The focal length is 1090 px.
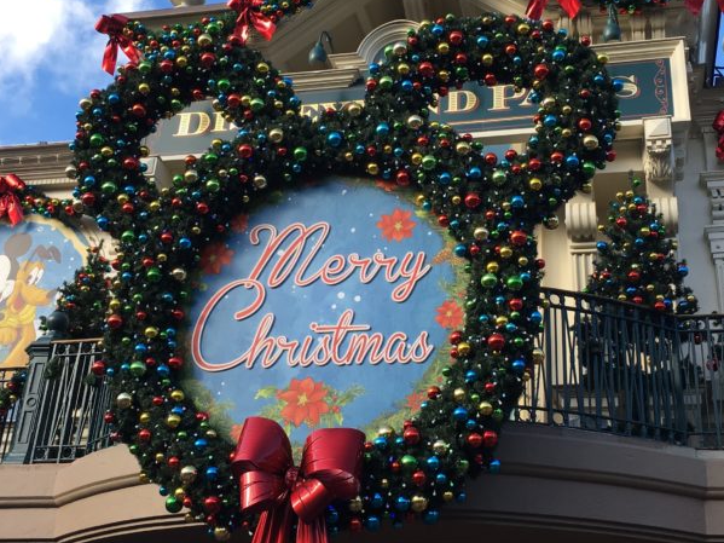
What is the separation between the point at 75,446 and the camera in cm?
873

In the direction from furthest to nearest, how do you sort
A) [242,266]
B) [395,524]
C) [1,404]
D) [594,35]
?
1. [594,35]
2. [1,404]
3. [242,266]
4. [395,524]

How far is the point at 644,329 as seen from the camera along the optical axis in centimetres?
833

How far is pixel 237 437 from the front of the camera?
23.5ft

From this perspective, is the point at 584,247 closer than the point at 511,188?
No

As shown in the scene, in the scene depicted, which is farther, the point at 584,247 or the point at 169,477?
the point at 584,247

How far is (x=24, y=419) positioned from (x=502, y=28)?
16.2 ft

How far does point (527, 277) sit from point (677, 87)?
4.64 m

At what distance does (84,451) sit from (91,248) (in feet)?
12.7

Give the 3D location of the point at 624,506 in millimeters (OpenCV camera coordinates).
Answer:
(1721, 1539, 7077)

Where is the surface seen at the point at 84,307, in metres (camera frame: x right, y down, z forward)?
(-2.78, 0.36, 11.08)

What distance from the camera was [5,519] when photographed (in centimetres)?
848

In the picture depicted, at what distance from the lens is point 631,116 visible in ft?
35.5

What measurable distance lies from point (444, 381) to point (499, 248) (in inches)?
38.1

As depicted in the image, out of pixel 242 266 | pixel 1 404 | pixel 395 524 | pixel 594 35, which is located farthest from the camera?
pixel 594 35

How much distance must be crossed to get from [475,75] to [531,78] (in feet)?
1.53

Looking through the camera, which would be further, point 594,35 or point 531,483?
point 594,35

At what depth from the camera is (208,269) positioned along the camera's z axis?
793 cm

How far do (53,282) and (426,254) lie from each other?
22.4 feet

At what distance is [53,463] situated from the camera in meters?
8.66

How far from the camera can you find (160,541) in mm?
7955

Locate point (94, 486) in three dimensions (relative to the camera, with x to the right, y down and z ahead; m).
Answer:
(-1.92, 1.55, 7.99)

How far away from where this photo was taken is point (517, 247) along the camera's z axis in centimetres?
720
